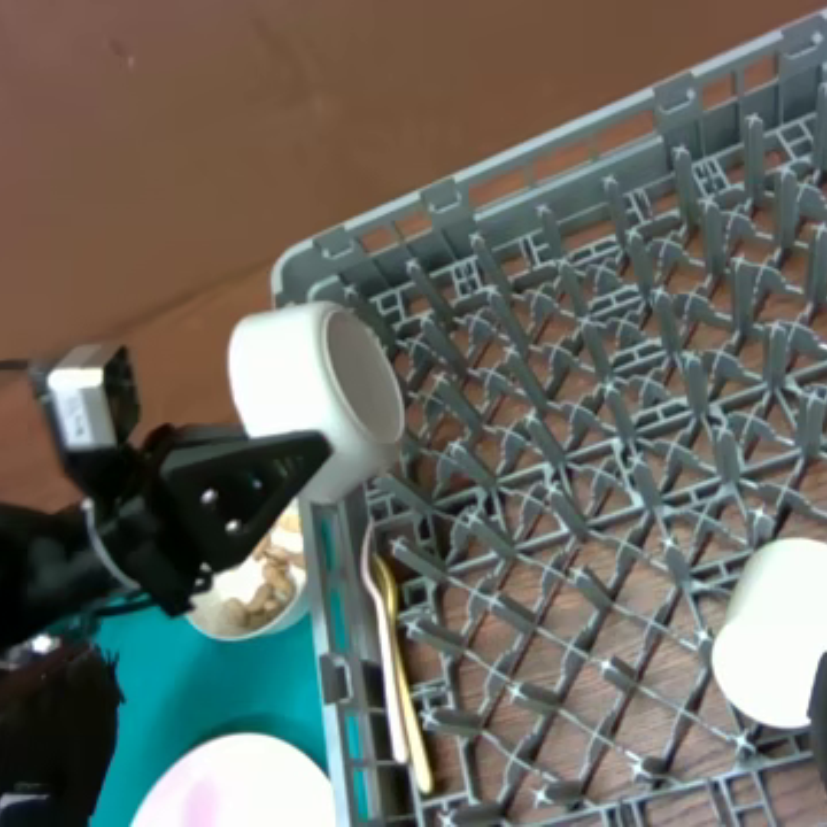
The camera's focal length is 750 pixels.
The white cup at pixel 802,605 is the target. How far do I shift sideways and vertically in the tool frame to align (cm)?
16.4 cm right, 16.5 cm down
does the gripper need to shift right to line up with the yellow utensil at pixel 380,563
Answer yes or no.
no
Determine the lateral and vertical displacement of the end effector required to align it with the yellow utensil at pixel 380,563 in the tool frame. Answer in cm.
6.0 cm left, 24.4 cm down
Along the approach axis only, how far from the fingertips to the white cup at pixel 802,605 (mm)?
about 218 mm
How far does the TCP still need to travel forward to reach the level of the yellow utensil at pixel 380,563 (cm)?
about 35.8 cm
